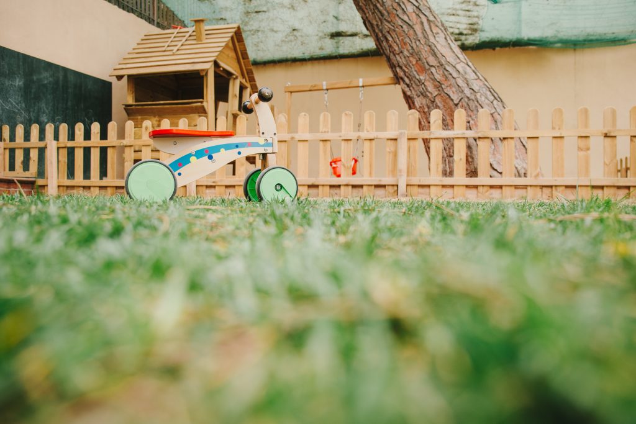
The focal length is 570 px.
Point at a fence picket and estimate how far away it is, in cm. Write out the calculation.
Location: (609, 151)
Edges: (609, 107), (610, 197)
Apparent size = √((610 - 609)² + (197 - 107)²) = 90 px
True size ≈ 65.6 cm
Distance from the camera = focal length × true size / apparent size = 570 × 65.6 / 90 = 415.5 cm
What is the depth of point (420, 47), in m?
4.57
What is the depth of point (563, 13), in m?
5.77
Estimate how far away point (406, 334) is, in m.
1.45
